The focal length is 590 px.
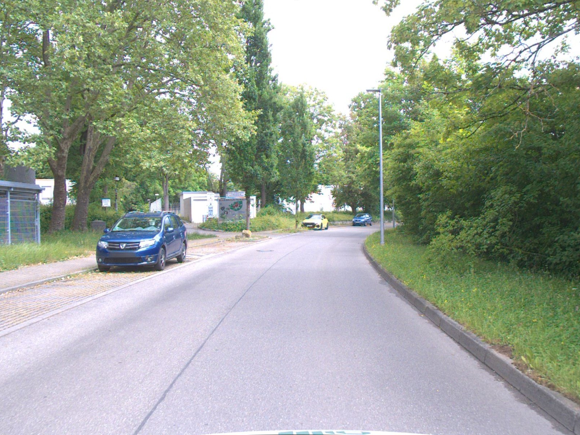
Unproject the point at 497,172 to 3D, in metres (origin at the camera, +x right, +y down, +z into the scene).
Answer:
(5.16, -1.08, 14.51)

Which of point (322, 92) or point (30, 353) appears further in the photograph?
point (322, 92)

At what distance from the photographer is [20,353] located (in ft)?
21.7

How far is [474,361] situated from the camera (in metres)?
6.46

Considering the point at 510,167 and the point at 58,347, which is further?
the point at 510,167

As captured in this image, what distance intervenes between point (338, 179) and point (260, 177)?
38607mm

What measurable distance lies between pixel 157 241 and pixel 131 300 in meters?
4.85

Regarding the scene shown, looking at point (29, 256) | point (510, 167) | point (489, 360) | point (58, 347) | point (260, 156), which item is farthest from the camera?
point (260, 156)

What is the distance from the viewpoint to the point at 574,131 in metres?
9.57

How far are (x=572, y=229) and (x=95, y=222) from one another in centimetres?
2745

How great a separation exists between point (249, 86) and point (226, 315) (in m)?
25.5

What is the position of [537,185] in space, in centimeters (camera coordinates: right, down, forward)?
(518, -65, 1224)

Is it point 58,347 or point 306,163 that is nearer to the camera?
point 58,347

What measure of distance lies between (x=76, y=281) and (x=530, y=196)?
10356 millimetres

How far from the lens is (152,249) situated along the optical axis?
15303mm

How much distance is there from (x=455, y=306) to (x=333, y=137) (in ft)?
201

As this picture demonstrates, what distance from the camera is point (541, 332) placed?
644cm

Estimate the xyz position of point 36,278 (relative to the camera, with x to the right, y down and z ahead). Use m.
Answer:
(-5.95, 1.36, 13.76)

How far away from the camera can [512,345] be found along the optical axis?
6223 mm

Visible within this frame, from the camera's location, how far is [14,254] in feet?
53.5

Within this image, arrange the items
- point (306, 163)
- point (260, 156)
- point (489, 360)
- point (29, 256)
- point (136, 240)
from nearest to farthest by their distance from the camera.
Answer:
point (489, 360), point (136, 240), point (29, 256), point (260, 156), point (306, 163)

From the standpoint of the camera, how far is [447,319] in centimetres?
814

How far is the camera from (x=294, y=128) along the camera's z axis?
4891cm
